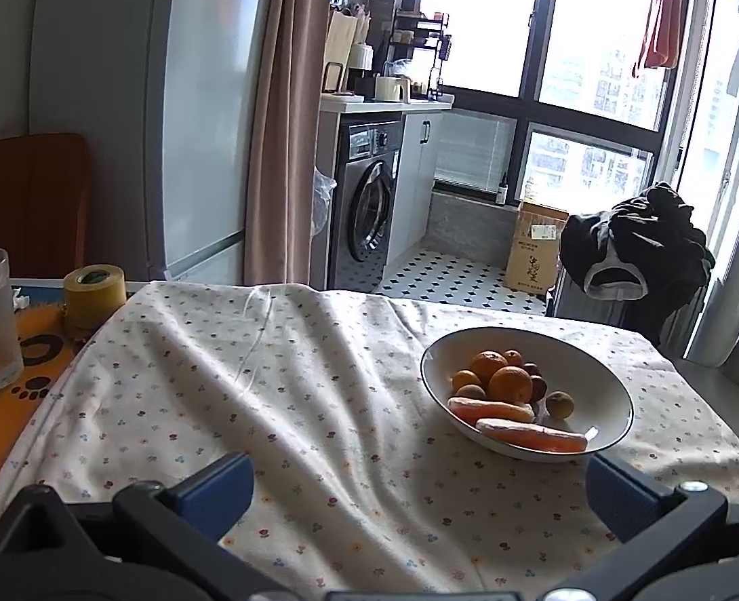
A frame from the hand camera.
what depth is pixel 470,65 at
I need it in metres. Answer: about 2.75 metres
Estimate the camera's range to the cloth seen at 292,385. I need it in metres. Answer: about 0.47 metres
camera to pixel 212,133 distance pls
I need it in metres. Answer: about 1.10 metres
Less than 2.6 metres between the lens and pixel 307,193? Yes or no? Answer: yes
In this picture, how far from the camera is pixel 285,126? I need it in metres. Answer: about 1.28 metres
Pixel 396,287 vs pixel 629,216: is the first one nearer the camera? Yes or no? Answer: no
